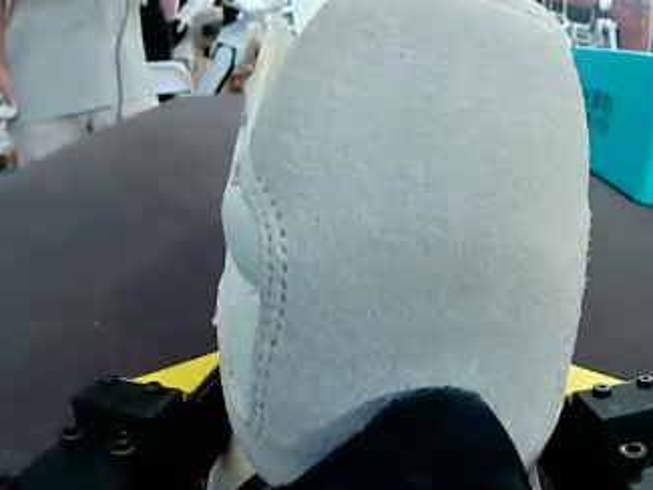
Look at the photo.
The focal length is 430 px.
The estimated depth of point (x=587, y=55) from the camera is 38.2 centimetres.
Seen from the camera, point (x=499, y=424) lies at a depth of 5.7 centimetres.
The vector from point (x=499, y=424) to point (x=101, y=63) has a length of 100.0 centimetres.
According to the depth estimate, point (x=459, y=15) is 5.6 centimetres from the camera.
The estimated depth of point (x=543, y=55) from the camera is 5.6 centimetres.
